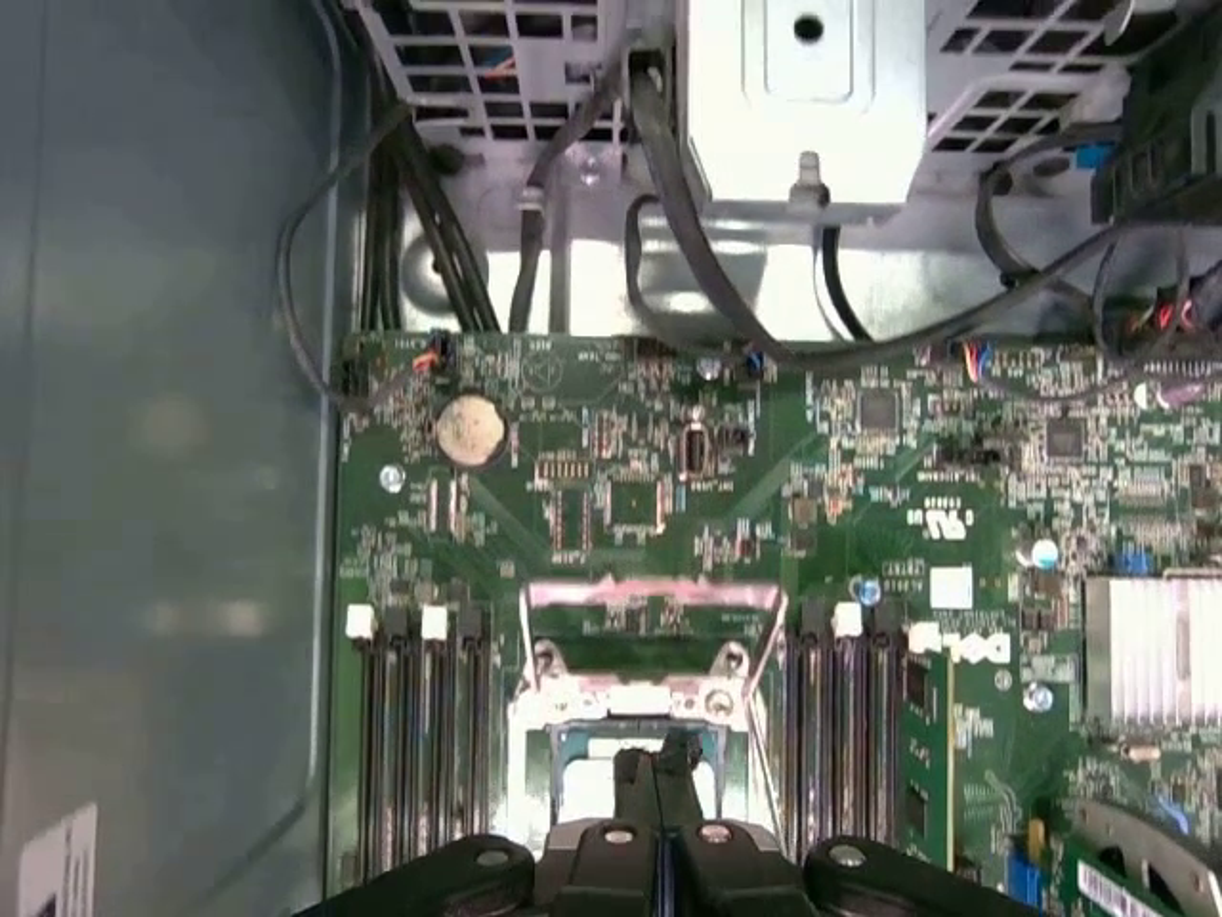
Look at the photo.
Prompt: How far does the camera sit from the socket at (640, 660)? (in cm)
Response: Approximately 22.6 cm.

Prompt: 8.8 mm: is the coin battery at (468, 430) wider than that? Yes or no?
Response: Yes.

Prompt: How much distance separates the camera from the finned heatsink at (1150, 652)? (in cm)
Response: Approximately 22.0 cm.

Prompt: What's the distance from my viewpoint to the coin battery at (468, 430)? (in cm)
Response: Approximately 22.3 cm.

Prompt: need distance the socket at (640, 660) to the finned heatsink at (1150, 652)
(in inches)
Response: Approximately 5.9 in.

